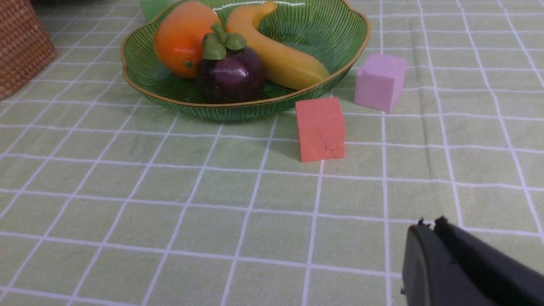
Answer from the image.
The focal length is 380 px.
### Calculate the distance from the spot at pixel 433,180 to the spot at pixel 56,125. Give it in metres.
0.349

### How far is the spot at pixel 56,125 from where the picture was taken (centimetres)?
38.0

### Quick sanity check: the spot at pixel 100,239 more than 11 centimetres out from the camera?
yes

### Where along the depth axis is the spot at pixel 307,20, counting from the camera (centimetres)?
46.2

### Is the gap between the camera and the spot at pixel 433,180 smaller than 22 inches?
yes

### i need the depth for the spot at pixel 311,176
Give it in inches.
11.9

